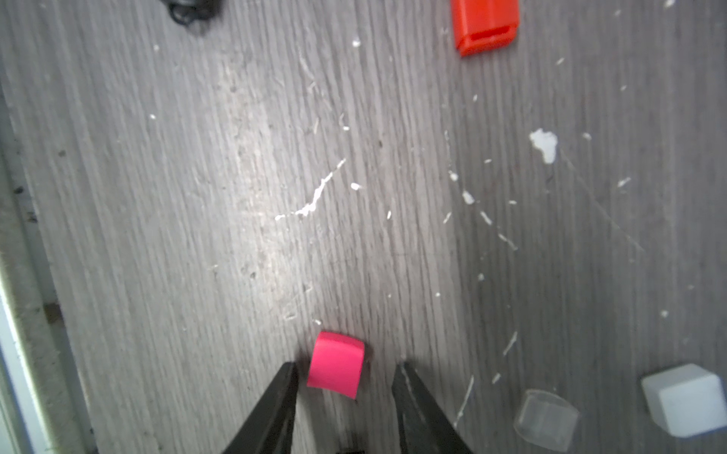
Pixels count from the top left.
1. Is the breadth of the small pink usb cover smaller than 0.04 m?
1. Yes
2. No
1
